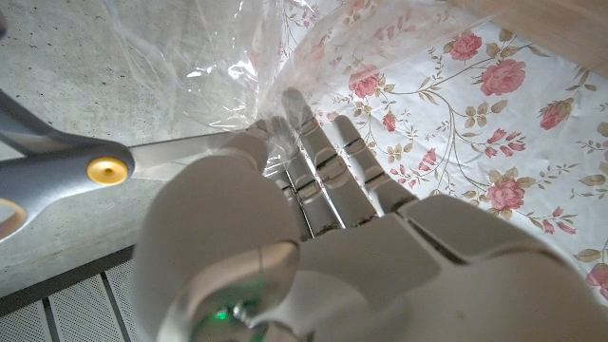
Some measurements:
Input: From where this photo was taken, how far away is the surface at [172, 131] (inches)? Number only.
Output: 39.0
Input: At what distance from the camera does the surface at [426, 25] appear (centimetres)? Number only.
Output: 46.5
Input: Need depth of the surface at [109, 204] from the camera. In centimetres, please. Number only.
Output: 102.6
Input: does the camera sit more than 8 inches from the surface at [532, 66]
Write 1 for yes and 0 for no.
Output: 1
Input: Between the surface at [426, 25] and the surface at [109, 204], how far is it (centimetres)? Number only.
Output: 139.3
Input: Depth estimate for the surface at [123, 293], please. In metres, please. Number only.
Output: 1.148
